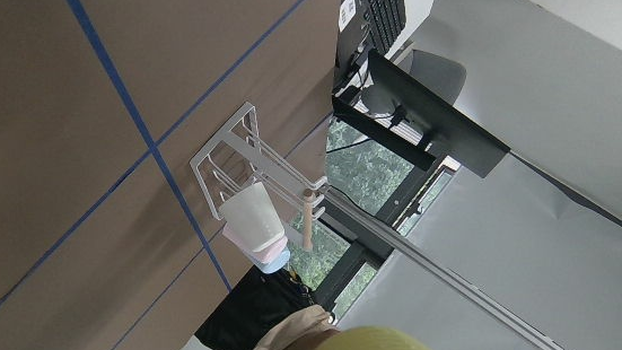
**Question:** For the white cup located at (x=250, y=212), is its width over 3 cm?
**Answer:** Yes

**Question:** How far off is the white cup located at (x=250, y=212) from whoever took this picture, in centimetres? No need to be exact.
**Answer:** About 73 cm

